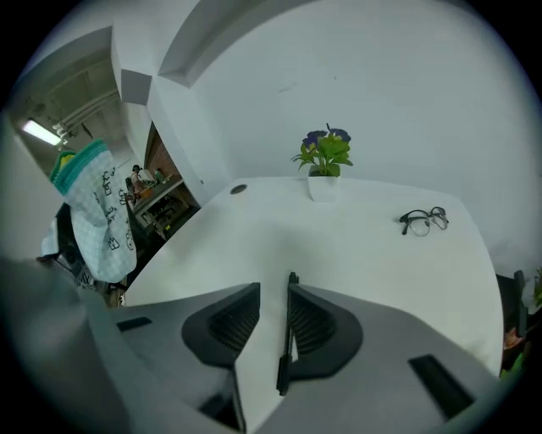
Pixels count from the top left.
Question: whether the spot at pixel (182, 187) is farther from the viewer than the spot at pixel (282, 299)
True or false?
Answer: True

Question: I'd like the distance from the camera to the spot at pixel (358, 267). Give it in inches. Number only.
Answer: 6

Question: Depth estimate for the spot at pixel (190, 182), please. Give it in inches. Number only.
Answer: 36

